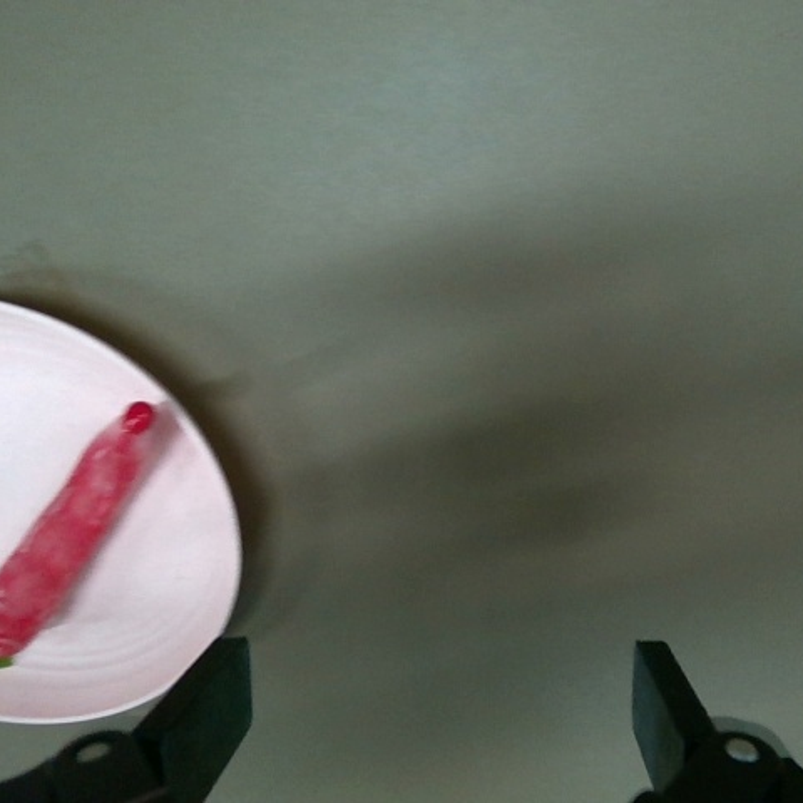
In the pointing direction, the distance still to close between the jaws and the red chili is 11 cm.
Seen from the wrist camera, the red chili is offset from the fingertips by 17 cm to the left.
